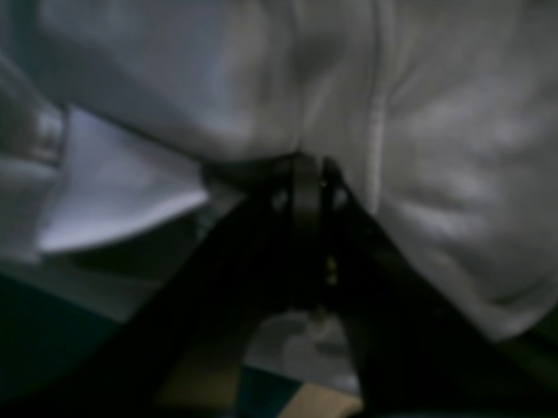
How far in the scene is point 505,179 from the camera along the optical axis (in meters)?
0.13

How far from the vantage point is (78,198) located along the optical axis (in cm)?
10.8

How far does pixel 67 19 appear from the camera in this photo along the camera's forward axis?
102mm

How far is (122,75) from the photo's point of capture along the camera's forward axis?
106 mm

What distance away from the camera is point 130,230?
110 mm

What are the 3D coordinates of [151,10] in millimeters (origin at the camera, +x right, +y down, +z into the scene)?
(-35, -55, 102)

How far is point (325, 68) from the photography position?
0.11 m

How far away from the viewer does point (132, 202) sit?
0.11 m

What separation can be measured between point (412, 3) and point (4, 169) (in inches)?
5.20

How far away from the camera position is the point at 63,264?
0.11 m

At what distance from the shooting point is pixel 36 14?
0.329 feet

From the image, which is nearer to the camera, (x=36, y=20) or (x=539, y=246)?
(x=36, y=20)

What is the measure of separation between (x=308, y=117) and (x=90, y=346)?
0.10 m

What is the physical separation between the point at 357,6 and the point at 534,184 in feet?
0.32

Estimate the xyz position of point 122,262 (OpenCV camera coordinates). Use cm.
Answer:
(-4.8, 1.7, 11.4)

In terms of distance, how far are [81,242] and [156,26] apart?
65 millimetres

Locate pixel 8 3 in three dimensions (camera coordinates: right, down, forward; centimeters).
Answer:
(-7.0, -5.4, 9.8)

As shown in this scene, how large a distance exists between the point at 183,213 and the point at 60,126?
0.04m

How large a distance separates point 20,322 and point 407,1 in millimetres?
159
